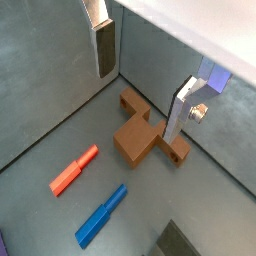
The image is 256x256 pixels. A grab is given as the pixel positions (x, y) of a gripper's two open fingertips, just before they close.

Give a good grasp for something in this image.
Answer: [[63, 161], [96, 173]]

